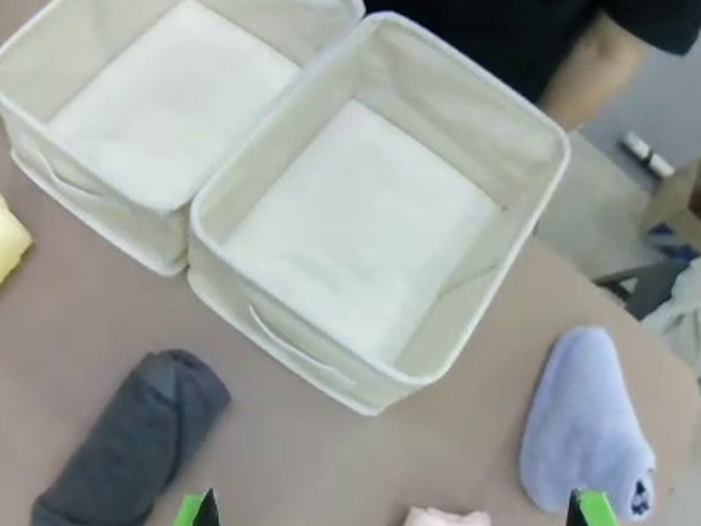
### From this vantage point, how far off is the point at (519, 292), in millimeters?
638 millimeters

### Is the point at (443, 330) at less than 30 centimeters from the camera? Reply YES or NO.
NO

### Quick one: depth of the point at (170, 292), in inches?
21.9 inches

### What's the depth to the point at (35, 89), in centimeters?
52.5 centimeters

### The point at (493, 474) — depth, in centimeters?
56.8 centimeters

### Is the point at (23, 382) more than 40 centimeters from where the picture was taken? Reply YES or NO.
YES

